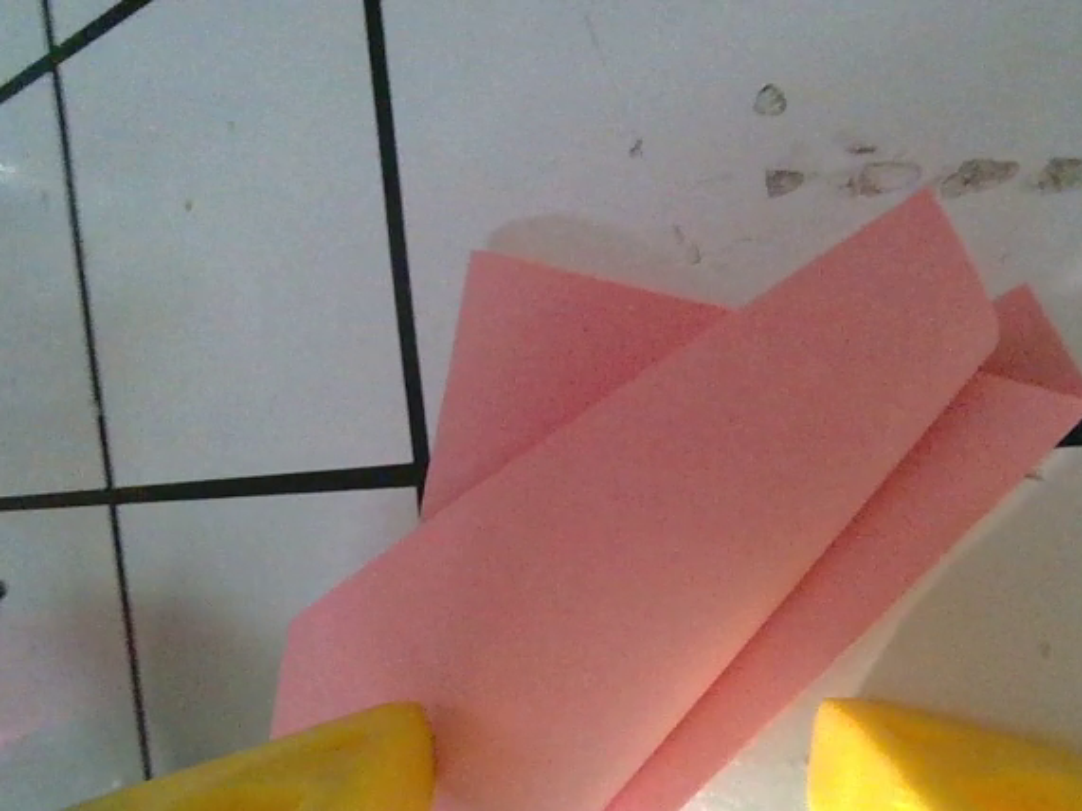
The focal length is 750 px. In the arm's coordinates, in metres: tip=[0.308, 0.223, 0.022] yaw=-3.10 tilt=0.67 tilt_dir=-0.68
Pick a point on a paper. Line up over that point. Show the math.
Paper: at (654, 459)
Where the gripper would land: (622, 739)
Gap right in the picture ≈ 0.004 m
Gap up in the picture ≈ 0.035 m
Picture right, in the arm's axes = (cos(yaw), sin(yaw)) = (cos(-3.10), sin(-3.10)) = (-0.999, -0.042)
Picture up, in the arm's axes = (-sin(yaw), cos(yaw)) = (0.042, -0.999)
Move = gap right · picture right + gap up · picture up = 0.004 · (-0.999, -0.042) + 0.035 · (0.042, -0.999) = (-0.003, -0.035) m
New position = tip + move = (0.308, 0.223) + (-0.003, -0.035) = (0.305, 0.188) m
Distance to move = √((-0.003)² + (-0.035)²) = 0.035 m
Lined up before the move (within 0.02 m)? 0.035 ≥ 0.02, so no
